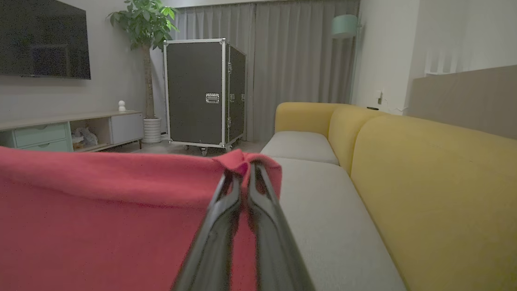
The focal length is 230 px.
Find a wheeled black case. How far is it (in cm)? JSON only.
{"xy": [205, 62], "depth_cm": 250.4}
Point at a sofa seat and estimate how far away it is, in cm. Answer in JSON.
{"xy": [350, 265], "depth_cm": 56.5}
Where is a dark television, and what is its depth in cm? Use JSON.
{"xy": [15, 32], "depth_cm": 177.5}
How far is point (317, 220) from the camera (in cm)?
75.1
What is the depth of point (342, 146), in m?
1.62
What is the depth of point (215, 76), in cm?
250.9
